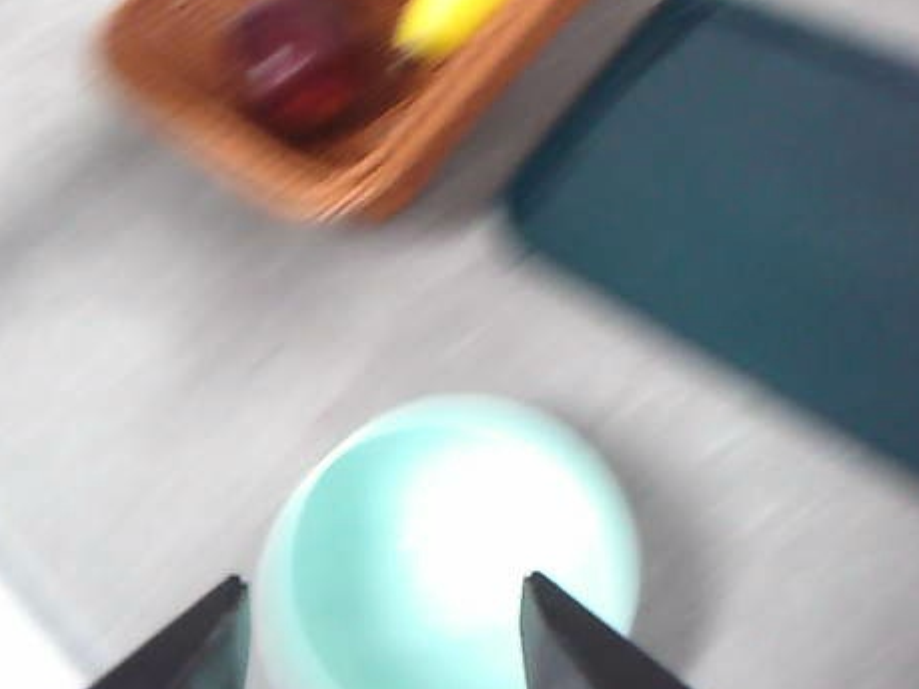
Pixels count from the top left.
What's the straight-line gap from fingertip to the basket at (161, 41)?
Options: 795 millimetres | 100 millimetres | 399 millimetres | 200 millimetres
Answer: 399 millimetres
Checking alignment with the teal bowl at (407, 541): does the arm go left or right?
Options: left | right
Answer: right
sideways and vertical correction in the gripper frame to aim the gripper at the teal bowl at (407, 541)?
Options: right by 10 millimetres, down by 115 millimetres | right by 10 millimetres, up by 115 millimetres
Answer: right by 10 millimetres, down by 115 millimetres
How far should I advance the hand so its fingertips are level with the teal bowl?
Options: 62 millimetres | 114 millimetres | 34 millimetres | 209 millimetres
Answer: 209 millimetres
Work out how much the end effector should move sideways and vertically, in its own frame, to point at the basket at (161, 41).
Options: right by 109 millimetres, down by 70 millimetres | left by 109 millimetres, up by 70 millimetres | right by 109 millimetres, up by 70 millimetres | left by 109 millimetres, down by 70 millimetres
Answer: left by 109 millimetres, up by 70 millimetres
